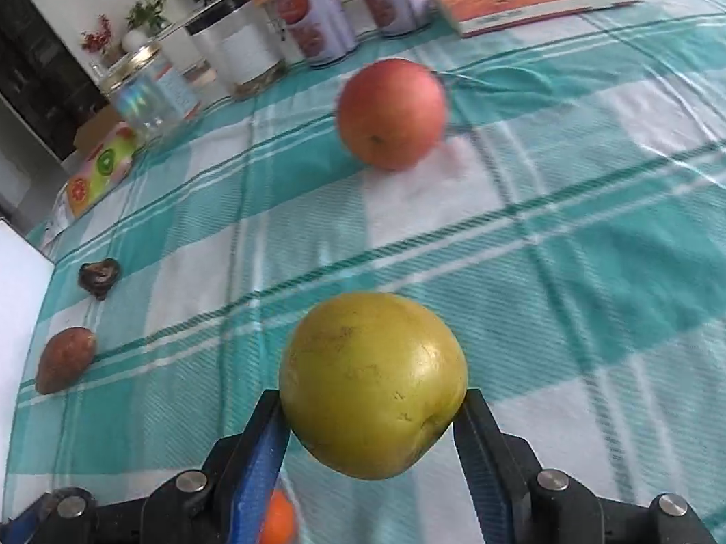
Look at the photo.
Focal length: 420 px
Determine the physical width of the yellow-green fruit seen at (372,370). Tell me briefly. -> Close to 45 millimetres.
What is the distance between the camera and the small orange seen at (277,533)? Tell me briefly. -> Its depth is about 144 millimetres.
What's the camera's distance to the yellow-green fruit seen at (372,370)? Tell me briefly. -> It's roughly 87 millimetres from the lens.
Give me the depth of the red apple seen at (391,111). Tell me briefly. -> 215 millimetres.
